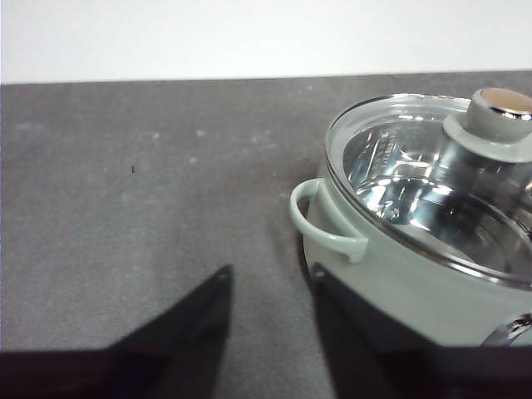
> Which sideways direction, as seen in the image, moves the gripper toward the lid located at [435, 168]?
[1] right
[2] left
[1]
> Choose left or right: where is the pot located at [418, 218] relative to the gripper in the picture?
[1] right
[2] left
[1]
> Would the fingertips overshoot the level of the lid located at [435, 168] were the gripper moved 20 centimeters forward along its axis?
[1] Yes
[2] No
[2]
